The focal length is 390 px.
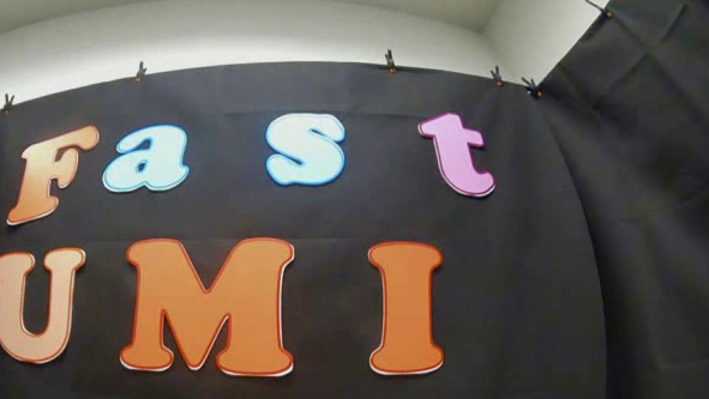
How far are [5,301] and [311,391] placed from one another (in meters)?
0.858

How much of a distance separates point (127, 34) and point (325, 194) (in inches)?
60.01

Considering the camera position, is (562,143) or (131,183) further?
(562,143)

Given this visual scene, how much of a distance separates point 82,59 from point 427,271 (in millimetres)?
1797

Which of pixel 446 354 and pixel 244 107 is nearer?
pixel 446 354

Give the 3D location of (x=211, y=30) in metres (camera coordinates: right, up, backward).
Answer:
(-0.584, 0.959, -1.624)

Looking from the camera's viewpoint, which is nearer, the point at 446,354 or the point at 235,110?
the point at 446,354

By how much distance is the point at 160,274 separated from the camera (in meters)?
0.776

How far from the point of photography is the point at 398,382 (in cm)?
71.7

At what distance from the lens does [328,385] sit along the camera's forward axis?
0.696 meters

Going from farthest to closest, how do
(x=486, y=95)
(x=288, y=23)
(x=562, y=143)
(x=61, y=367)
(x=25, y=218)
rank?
(x=288, y=23) → (x=486, y=95) → (x=562, y=143) → (x=25, y=218) → (x=61, y=367)

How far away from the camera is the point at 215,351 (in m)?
0.705

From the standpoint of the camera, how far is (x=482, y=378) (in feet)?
2.441

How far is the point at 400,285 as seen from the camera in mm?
831

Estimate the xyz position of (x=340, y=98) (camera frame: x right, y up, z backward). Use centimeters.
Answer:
(-2.9, 35.1, -116.0)

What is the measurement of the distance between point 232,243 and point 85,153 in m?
0.598

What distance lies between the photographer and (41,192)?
0.881 m

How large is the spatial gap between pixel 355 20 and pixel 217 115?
116.5 cm

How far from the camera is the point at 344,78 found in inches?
48.51

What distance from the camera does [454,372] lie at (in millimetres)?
744

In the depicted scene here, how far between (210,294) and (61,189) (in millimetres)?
599

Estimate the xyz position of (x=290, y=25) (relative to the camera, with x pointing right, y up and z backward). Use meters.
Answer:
(-0.236, 0.978, -1.715)

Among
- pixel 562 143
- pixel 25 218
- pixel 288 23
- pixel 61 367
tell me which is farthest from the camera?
pixel 288 23
